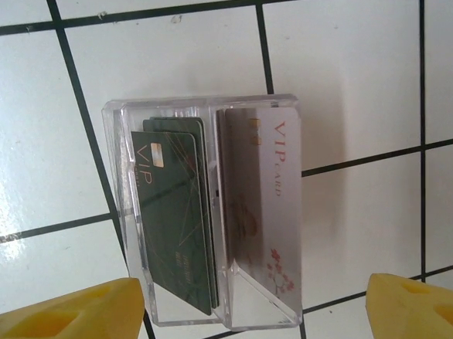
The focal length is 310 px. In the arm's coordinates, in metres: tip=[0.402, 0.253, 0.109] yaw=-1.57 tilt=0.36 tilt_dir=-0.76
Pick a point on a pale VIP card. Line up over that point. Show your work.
Pale VIP card: pixel (259, 191)
Spot straight below the gripper: (228, 239)
Offset right in the image ≈ 0.016 m
Offset up in the image ≈ 0.018 m
Image right, in the arm's axes = (cos(yaw), sin(yaw)) = (cos(-1.57), sin(-1.57)) = (0.001, -1.000)
Image up, in the arm's axes = (-sin(yaw), cos(yaw)) = (1.000, 0.001)
Move = offset right × image right + offset up × image up = 0.016 × (0.001, -1.000) + 0.018 × (1.000, 0.001) = (0.018, -0.016) m
Goal = tip + move = (0.402, 0.253) + (0.018, -0.016) = (0.420, 0.237) m
Distance to move = √(0.018² + (-0.016)²) = 0.024 m
Lined up already (within 0.02 m)? 0.024 ≥ 0.02, so no
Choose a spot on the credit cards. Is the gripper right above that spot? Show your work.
Credit cards: pixel (176, 223)
Spot straight below the gripper: (228, 239)
Offset right in the image ≈ -0.022 m
Offset up in the image ≈ 0.004 m
Image right, in the arm's axes = (cos(yaw), sin(yaw)) = (cos(-1.57), sin(-1.57)) = (0.001, -1.000)
Image up, in the arm's axes = (-sin(yaw), cos(yaw)) = (1.000, 0.001)
Move = offset right × image right + offset up × image up = -0.022 × (0.001, -1.000) + 0.004 × (1.000, 0.001) = (0.004, 0.022) m
Goal = tip + move = (0.402, 0.253) + (0.004, 0.022) = (0.406, 0.275) m
Distance to move = √(0.004² + 0.022²) = 0.022 m
Lined up (within 0.02 m)? 0.022 ≥ 0.02, so no
